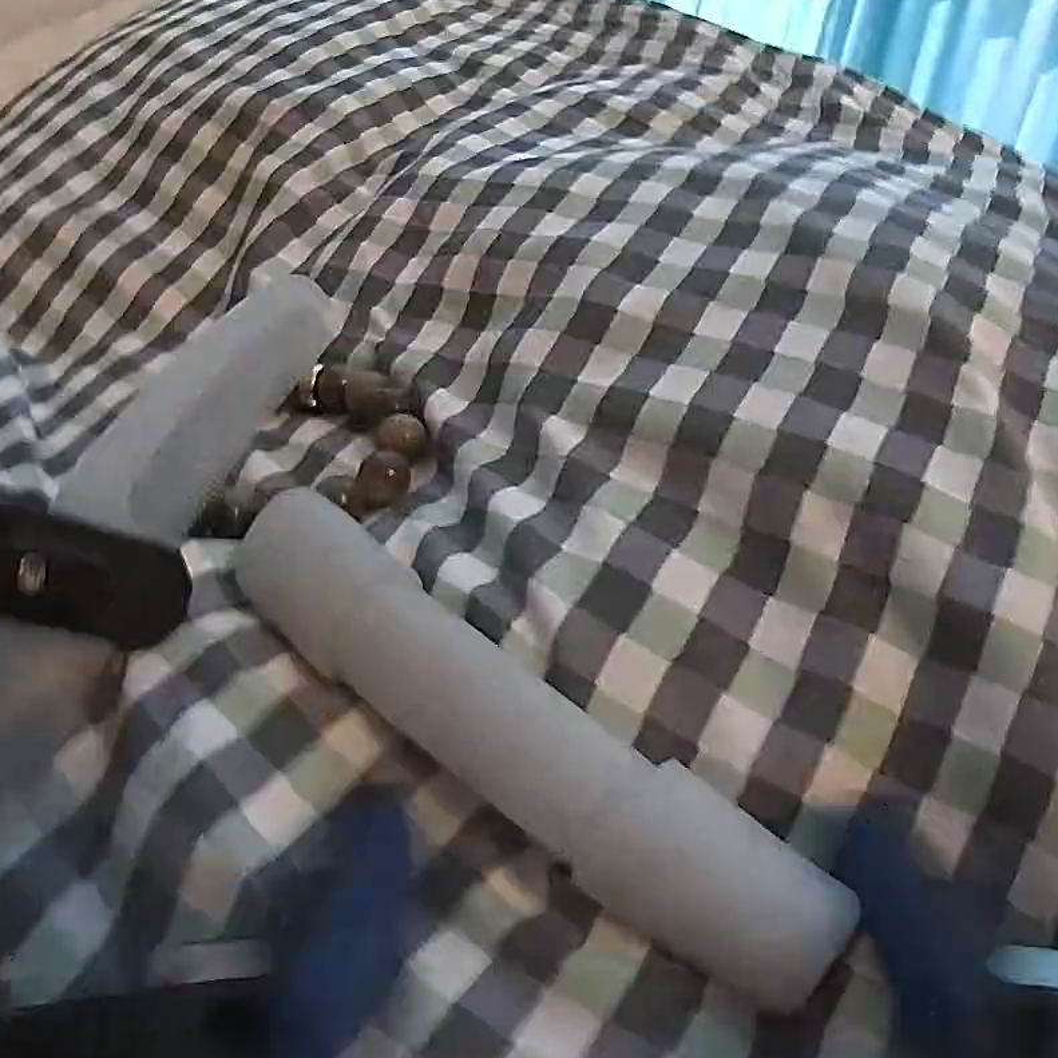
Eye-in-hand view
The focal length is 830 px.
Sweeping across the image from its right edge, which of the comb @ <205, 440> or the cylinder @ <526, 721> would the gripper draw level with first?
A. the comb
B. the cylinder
B
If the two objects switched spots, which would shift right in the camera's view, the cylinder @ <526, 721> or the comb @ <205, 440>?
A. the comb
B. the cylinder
A
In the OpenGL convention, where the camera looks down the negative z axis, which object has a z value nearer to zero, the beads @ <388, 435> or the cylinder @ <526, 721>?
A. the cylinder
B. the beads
A
